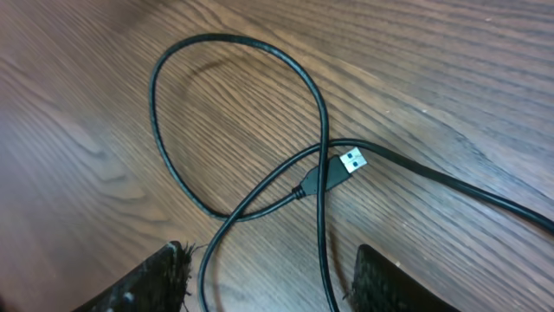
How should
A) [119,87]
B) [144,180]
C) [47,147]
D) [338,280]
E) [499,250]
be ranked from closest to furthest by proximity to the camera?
[499,250] → [338,280] → [144,180] → [119,87] → [47,147]

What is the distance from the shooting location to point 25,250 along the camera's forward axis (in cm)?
28.5

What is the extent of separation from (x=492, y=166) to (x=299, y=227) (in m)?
0.111

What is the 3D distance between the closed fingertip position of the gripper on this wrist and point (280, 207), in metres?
0.087

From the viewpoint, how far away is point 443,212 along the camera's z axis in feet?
0.493

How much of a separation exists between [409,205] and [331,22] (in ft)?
0.412

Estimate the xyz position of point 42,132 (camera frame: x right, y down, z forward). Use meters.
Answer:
(-0.247, -0.024, 0.297)

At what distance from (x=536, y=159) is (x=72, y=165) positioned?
0.354m

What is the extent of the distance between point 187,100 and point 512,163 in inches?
8.40

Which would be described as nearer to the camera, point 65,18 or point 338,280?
point 338,280

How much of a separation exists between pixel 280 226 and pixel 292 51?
119 millimetres

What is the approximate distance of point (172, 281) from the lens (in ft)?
0.257

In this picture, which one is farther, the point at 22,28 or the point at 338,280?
the point at 22,28

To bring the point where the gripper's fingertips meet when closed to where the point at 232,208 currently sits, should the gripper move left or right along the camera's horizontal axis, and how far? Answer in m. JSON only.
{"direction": "left", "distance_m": 0.030}

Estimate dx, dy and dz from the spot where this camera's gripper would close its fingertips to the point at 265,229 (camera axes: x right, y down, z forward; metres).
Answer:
(-0.006, 0.015, 0.093)

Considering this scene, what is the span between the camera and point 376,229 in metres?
0.162

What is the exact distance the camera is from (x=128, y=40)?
26.0cm

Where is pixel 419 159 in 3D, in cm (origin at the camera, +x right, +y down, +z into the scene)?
(8.2, 0.3, 15.8)

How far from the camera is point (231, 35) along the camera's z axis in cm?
21.3

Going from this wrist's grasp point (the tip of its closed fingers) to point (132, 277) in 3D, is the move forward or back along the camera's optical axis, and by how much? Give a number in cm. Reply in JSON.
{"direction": "back", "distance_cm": 2.9}

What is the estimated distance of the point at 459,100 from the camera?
0.153 m

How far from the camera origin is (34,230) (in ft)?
0.928

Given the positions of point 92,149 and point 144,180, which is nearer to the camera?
point 144,180

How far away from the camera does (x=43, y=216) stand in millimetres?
280

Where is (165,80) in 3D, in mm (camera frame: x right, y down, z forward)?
(-92, -63, 236)

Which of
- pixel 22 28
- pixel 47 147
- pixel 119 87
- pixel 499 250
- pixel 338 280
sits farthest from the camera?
pixel 22 28

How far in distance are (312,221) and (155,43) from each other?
0.203 meters
